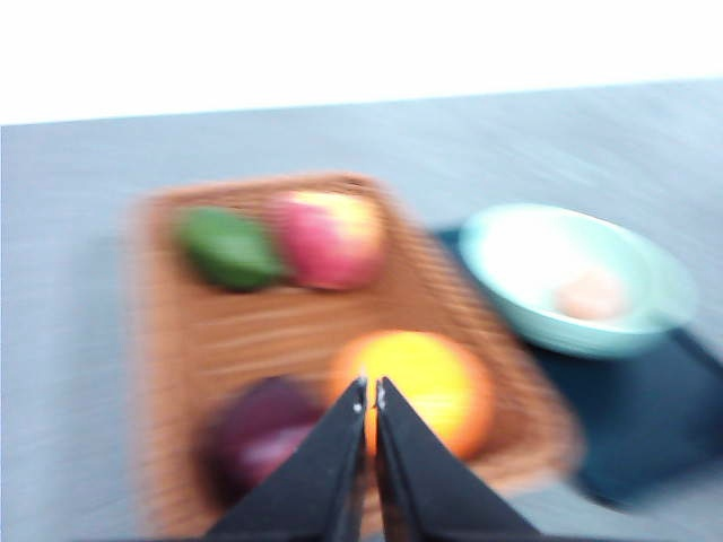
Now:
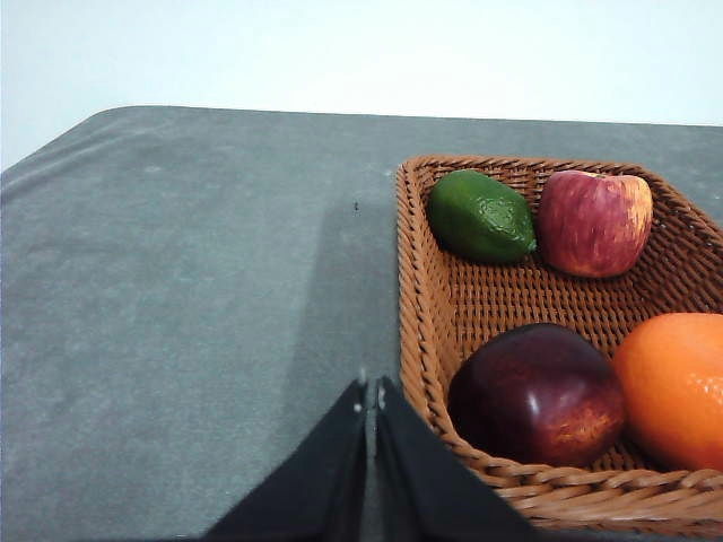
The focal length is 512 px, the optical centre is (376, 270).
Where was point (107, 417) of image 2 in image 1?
out of view
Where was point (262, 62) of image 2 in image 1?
out of view
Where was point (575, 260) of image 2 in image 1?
[312, 281]
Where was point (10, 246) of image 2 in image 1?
out of view
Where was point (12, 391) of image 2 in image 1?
out of view
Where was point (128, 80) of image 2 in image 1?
out of view
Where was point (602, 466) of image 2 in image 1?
hidden
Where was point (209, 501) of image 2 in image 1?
out of view
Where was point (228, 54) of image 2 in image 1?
out of view
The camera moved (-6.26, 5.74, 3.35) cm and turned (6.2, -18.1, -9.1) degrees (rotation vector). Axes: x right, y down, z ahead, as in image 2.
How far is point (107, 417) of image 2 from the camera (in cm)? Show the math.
Same point in image 1: out of view, so can't triangulate
Depth by eye ≈ 26.1 cm
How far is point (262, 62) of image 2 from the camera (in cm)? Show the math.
Same point in image 1: out of view, so can't triangulate
Depth by eye ≈ 67.1 cm
